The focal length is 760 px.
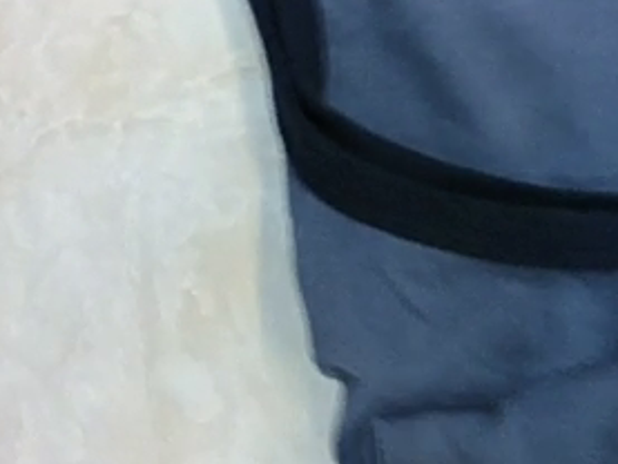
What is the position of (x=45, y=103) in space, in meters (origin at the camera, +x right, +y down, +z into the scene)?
(-0.098, -0.046, 0.269)

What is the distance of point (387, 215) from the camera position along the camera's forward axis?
21.4cm

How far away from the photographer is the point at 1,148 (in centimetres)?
26.7

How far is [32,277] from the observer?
25.2 cm

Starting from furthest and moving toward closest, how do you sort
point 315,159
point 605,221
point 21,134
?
point 21,134, point 315,159, point 605,221

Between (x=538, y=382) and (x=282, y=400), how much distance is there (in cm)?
7.7

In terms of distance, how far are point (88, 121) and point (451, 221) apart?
136 mm

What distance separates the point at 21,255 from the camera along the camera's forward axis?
0.836 feet

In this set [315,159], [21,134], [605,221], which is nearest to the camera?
[605,221]

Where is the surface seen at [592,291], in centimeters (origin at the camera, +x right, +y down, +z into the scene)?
(7.9, 1.7, 20.2)

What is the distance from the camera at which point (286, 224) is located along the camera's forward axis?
0.793 feet

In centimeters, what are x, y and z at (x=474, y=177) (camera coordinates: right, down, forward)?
(4.8, -1.6, 21.5)

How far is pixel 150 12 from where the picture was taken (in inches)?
10.69

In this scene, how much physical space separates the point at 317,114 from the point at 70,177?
0.310ft

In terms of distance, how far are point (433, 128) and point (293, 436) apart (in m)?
0.105

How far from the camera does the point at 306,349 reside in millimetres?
231

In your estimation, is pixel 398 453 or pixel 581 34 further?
pixel 581 34

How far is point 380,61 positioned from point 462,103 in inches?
1.23

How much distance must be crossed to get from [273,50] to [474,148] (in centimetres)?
7.2

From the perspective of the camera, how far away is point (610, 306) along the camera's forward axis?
201 millimetres

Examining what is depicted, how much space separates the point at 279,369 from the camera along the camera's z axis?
230 mm

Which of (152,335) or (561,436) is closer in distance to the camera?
(561,436)

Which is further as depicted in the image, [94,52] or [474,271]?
[94,52]
